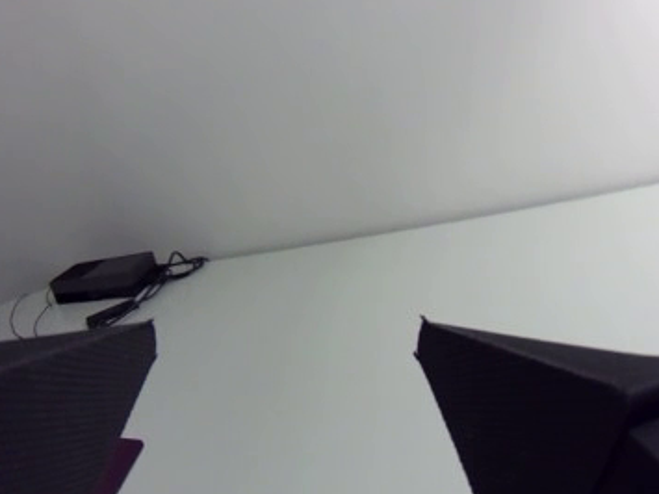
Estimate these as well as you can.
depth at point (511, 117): 711 millimetres
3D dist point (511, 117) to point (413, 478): 649 millimetres
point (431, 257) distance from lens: 672 millimetres
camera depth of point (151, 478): 329 millimetres
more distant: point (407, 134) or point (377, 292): point (407, 134)
